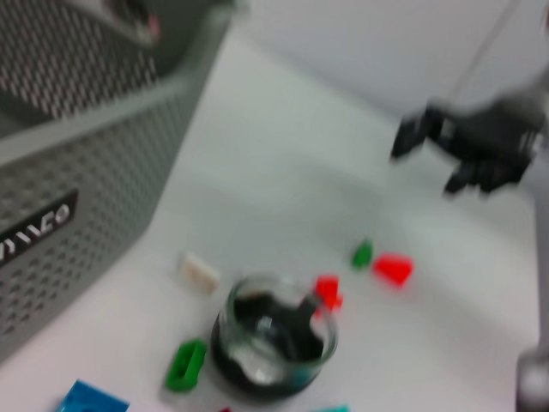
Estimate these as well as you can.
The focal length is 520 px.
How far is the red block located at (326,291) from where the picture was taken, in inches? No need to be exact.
16 in.
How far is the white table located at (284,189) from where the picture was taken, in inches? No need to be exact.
21 in.
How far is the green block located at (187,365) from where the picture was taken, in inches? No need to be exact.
13 in.
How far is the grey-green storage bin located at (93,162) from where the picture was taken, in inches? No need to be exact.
10 in.
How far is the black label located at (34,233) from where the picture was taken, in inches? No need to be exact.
9 in.
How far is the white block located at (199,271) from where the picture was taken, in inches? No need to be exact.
15 in.
